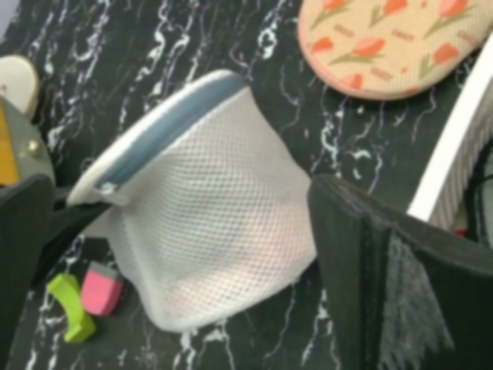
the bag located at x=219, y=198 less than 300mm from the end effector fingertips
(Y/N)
Y
